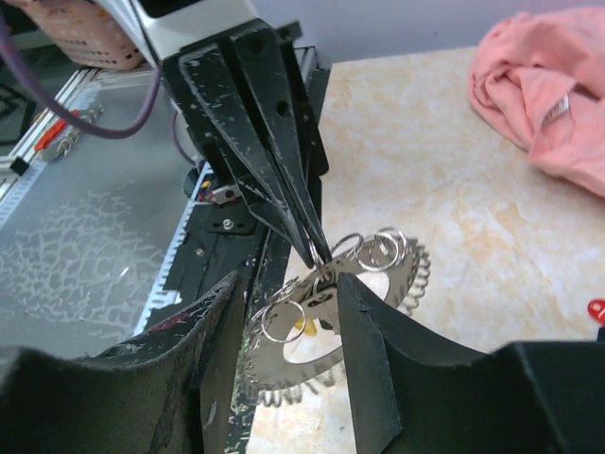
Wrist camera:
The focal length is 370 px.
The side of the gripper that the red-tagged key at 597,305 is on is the right.
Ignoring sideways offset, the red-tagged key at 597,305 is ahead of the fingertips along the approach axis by 0.080 metres.
